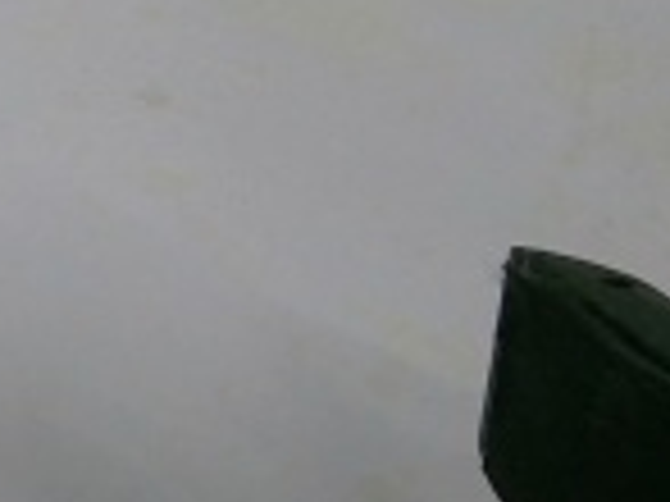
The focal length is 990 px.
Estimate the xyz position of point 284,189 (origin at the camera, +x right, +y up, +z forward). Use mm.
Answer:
(-9, 11, 178)

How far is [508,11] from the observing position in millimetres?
220

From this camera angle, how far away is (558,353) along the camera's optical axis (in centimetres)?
9.5

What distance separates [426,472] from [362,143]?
0.214ft

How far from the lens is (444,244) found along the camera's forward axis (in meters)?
0.177

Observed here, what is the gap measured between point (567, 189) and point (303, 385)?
6.6 cm

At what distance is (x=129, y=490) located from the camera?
13.6cm

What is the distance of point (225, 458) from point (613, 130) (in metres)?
0.103

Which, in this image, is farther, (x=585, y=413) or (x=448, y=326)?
(x=448, y=326)

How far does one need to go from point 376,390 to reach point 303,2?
0.302 ft

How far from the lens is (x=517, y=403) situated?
10.1cm

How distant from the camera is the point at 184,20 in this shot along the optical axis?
201 mm

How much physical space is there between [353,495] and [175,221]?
0.055 m

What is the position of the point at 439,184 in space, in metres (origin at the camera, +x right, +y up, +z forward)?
(0.017, 0.012, 0.186)

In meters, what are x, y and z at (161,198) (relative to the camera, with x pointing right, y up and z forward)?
(-0.030, 0.009, 0.171)

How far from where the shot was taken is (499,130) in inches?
7.77

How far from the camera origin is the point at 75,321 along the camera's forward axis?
5.96 inches

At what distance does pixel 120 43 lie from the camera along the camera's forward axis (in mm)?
193

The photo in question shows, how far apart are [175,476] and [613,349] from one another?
71 mm
